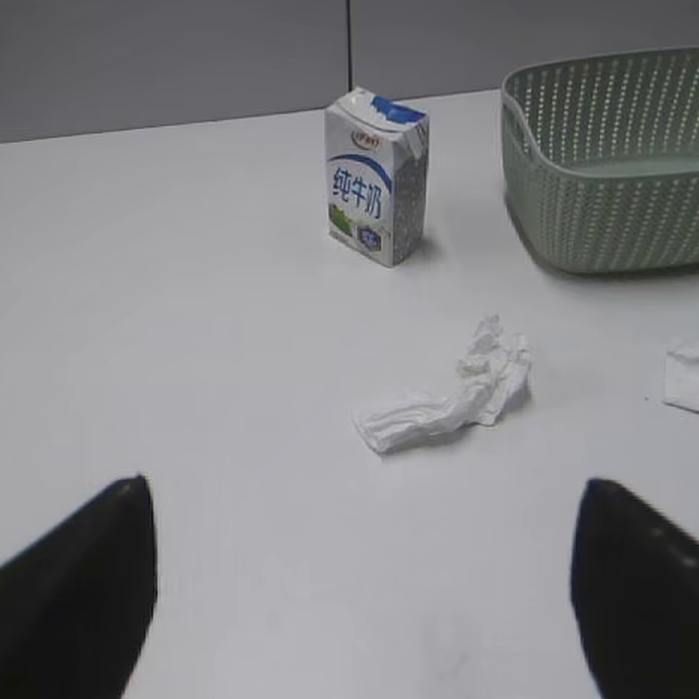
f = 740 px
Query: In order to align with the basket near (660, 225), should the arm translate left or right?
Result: right
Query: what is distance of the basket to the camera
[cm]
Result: 46.9
